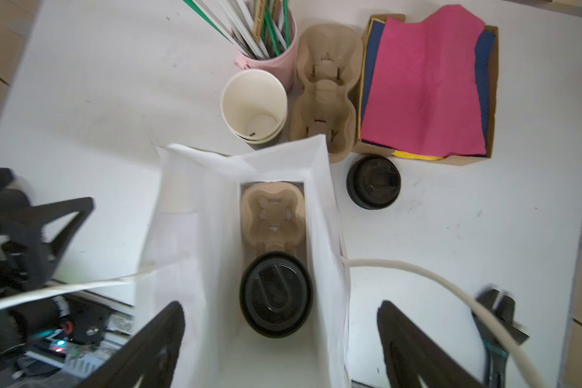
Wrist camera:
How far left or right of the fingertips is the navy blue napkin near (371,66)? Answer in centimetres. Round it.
The side offset from the fingertips to the navy blue napkin near (371,66) works out to 15 centimetres to the right.
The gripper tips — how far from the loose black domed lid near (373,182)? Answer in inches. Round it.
Measured at the fingertips, my distance to the loose black domed lid near (373,182) is 13 inches.
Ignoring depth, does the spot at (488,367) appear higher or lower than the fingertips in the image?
The spot at (488,367) is lower in the image.
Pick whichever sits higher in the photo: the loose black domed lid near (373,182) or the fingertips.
The loose black domed lid near (373,182) is higher in the photo.
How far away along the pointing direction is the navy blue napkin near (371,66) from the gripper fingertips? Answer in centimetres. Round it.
Along where the gripper points, the separation between its tips and the navy blue napkin near (371,66) is 35 centimetres.
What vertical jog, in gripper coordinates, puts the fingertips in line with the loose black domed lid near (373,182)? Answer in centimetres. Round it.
The up/down offset of the loose black domed lid near (373,182) from the tool axis, in the end effector's frame, is 6 centimetres down.
